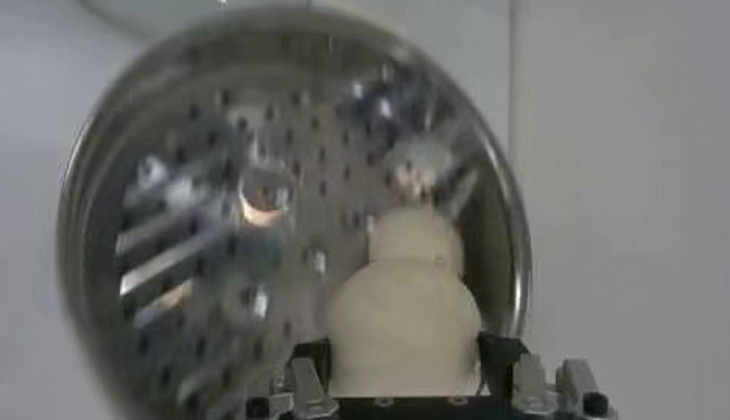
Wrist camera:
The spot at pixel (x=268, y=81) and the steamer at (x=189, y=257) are 0.138 meters apart.
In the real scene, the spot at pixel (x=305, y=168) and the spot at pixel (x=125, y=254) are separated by 0.134 meters, point to point.
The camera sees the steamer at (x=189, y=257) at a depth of 0.337 meters.
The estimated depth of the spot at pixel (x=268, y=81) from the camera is 0.381 meters.
